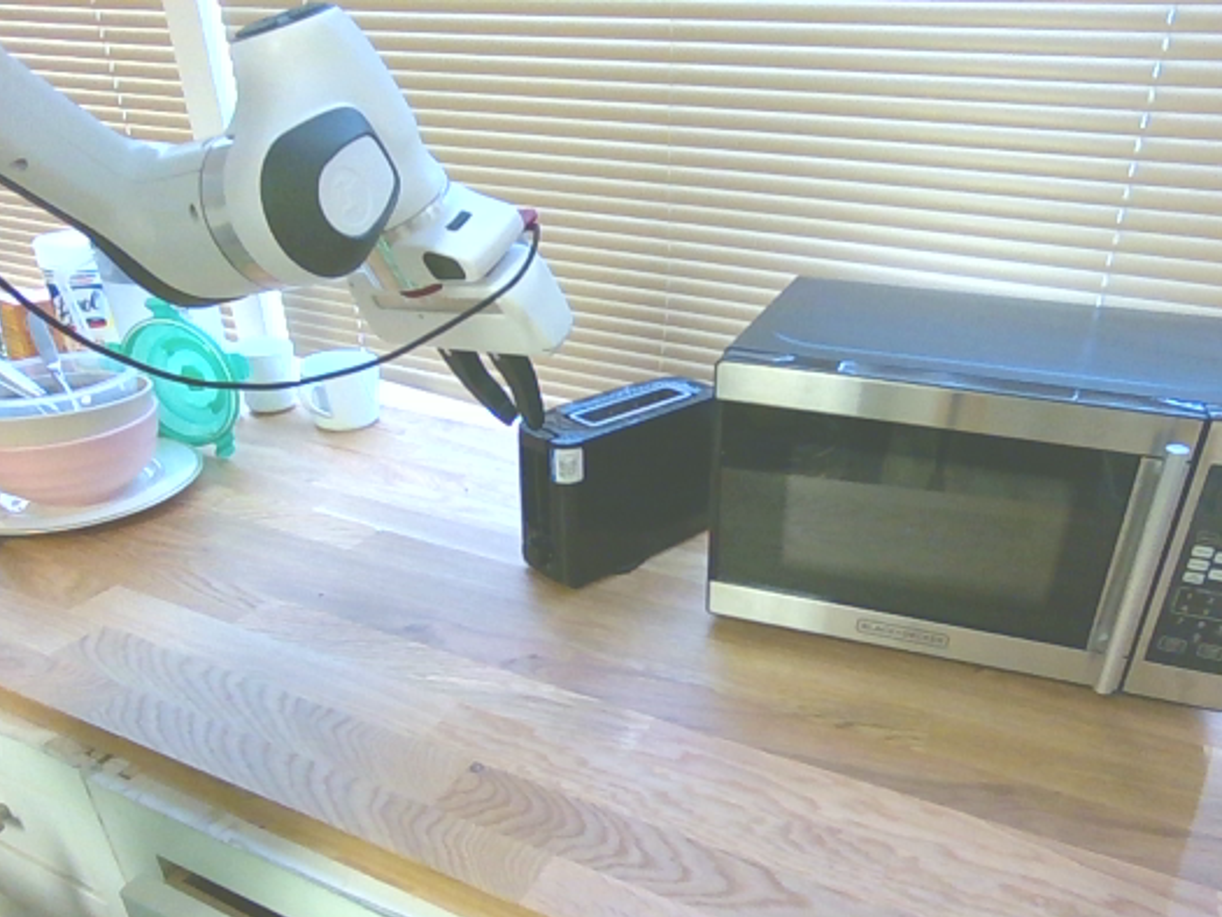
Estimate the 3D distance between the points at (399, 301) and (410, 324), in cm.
2.1
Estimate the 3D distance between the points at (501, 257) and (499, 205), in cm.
4.1
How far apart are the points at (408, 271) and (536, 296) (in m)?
0.090
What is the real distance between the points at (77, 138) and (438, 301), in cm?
24.5
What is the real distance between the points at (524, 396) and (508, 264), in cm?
13.9
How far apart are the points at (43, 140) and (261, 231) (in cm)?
11.6
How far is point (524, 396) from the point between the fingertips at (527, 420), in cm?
5.2
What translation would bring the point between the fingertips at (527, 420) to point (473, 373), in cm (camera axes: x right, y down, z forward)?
-3.9, -3.3, -3.9
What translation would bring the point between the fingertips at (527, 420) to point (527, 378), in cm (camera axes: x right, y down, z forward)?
0.9, -2.5, -6.0
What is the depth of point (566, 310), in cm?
67.7
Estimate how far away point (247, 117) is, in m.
0.529
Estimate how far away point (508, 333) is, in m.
0.686
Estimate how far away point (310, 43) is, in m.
0.539
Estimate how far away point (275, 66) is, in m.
0.533
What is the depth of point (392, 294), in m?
0.723
